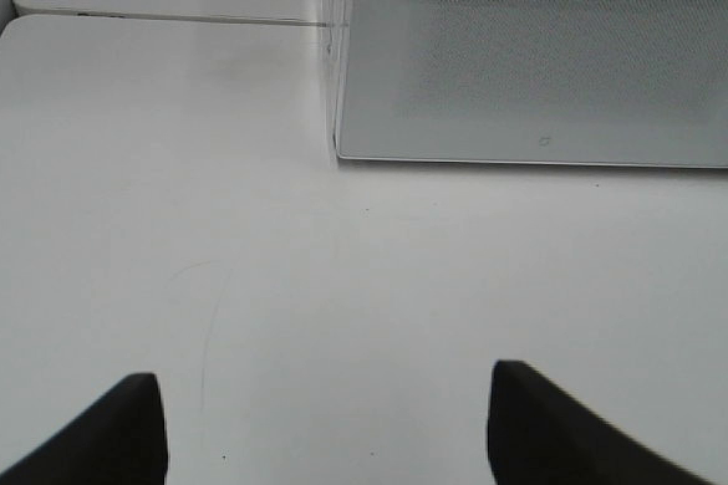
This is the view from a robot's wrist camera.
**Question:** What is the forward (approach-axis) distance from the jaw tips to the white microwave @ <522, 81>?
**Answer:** 36.2 centimeters

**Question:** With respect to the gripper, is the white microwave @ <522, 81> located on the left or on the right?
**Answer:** Right

